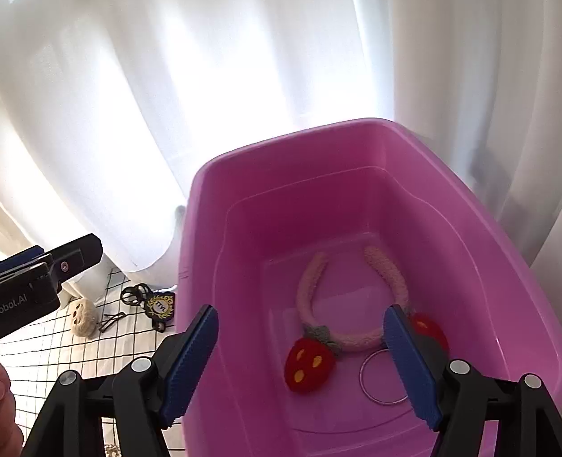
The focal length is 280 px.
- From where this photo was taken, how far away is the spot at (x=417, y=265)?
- 31.3 cm
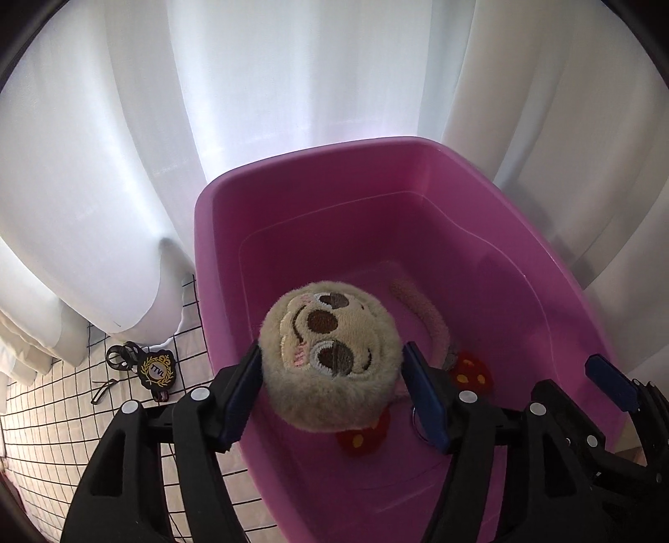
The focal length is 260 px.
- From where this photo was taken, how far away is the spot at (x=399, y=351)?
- 10.4 cm
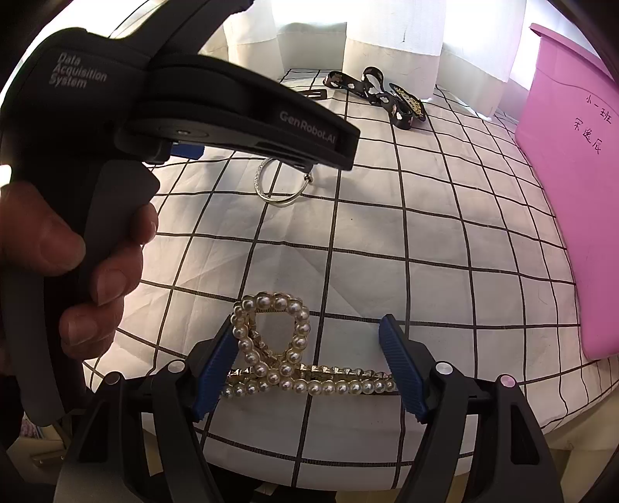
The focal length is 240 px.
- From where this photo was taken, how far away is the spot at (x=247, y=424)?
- 10.0 cm
